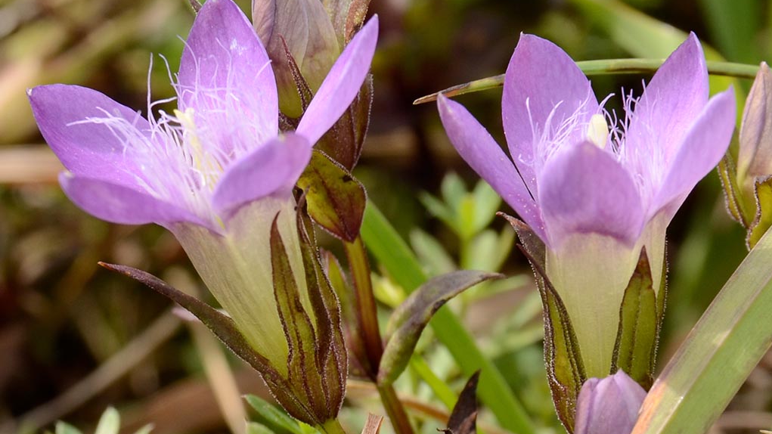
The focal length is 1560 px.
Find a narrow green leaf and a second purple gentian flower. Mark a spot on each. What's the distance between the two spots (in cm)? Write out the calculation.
Narrow green leaf: at (711, 67), depth ≈ 13.8 cm
Second purple gentian flower: at (207, 159), depth ≈ 11.9 cm
Gap across the image ≈ 4.3 cm
Depth gap = 13.8 - 11.9 = 1.9 cm
Straight-line distance = √(gap across the image² + depth gap²) = √(4.3² + 1.9²) = 4.7 cm
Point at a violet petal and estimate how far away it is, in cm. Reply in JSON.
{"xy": [227, 82], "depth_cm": 12.2}
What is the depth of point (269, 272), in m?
0.116
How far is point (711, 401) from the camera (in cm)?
11.2
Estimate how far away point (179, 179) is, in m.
0.117
